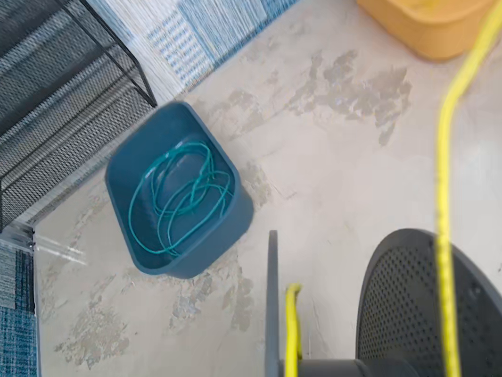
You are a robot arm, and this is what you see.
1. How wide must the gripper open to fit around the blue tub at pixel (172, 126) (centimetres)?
Around 17.4 centimetres
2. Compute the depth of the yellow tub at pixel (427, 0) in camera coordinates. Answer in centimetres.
Around 44.2 centimetres
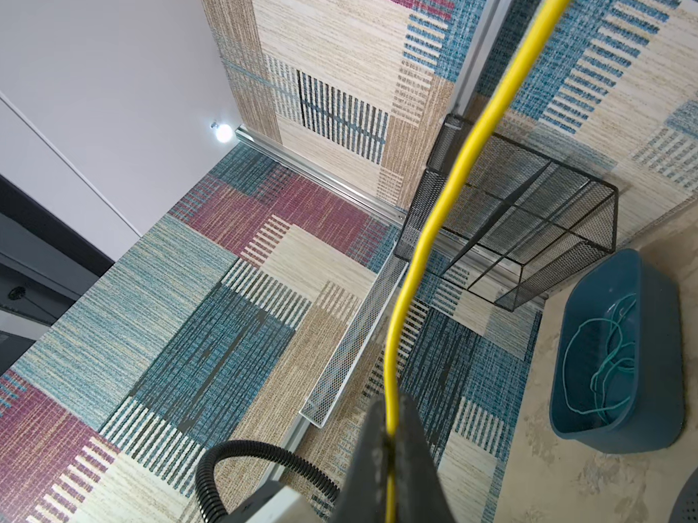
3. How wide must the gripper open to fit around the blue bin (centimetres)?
Around 16.3 centimetres
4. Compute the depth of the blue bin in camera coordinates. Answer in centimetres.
Around 35.4 centimetres
